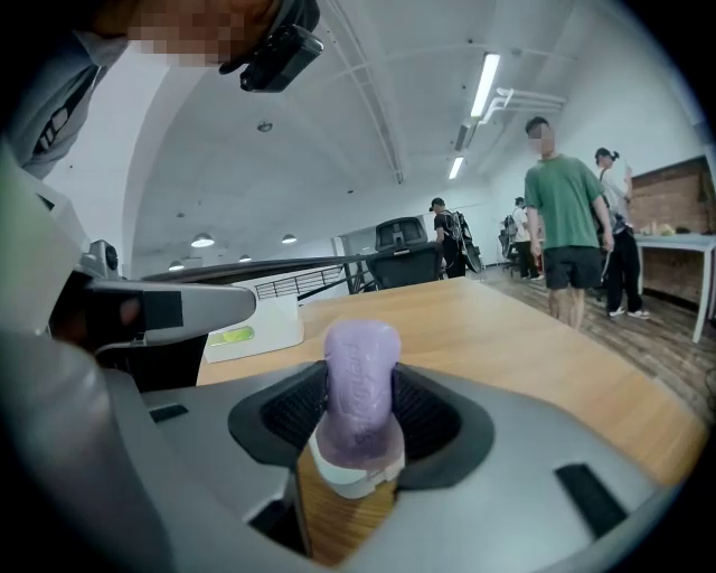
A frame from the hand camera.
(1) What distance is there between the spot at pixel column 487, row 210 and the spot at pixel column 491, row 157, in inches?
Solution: about 66.5 in
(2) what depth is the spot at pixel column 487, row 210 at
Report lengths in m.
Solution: about 4.356 m
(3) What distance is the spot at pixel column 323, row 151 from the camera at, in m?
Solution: about 3.127 m
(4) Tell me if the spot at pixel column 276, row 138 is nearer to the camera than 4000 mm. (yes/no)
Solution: yes
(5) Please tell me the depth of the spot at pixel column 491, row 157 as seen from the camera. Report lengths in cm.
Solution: about 313.9 cm
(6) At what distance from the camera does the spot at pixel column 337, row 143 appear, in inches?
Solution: about 116.2 in
